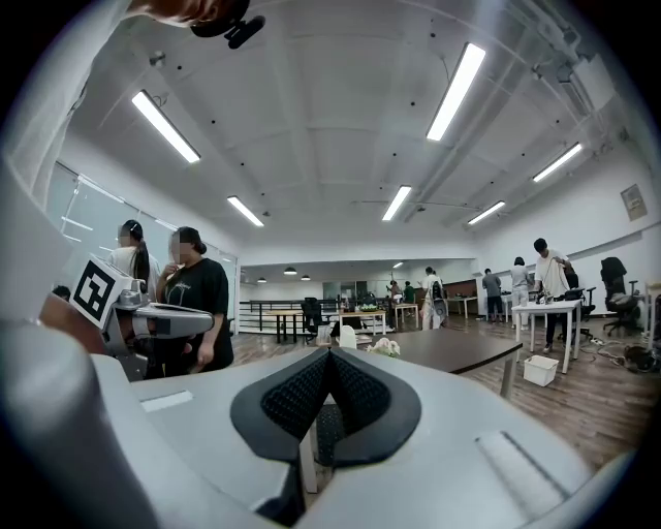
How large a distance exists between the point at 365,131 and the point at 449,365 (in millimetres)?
3130

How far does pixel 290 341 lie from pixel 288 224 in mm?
3337

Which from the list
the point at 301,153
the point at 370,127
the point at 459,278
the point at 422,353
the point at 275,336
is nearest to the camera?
the point at 422,353

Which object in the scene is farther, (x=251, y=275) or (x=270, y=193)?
(x=251, y=275)

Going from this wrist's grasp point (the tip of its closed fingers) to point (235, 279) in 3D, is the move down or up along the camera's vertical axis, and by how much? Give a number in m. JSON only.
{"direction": "down", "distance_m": 0.252}

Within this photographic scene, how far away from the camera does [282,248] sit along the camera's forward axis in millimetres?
4499

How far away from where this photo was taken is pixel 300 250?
14.681ft

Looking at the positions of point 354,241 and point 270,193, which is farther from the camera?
point 354,241

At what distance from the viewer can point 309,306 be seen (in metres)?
3.393

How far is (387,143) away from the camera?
2239 millimetres

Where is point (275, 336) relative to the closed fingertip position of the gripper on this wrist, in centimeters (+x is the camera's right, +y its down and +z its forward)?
(-153.1, 178.5, 383.9)

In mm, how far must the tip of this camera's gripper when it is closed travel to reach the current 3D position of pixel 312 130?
3078

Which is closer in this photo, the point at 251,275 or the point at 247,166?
the point at 247,166

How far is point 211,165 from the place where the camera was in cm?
228.2

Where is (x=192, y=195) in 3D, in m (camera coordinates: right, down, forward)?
(-3.149, -1.666, 2.650)

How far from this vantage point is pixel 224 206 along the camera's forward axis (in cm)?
357.6

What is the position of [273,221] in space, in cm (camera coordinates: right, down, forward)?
(-184.9, -150.7, 466.5)

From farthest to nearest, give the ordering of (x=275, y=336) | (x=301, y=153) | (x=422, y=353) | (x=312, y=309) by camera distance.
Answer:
(x=275, y=336)
(x=312, y=309)
(x=301, y=153)
(x=422, y=353)

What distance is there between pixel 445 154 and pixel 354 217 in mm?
2915

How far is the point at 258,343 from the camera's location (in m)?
3.258

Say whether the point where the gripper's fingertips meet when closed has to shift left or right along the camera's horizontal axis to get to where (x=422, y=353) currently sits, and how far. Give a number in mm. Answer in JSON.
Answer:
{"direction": "right", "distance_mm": 512}

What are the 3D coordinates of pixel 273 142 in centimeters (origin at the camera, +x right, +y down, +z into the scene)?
(-101.8, -222.1, 219.0)

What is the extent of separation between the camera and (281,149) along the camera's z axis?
2.373m

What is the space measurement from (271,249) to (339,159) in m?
3.088

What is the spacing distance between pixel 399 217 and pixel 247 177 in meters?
4.264

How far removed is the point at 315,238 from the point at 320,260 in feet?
2.350

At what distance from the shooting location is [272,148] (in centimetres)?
231.8
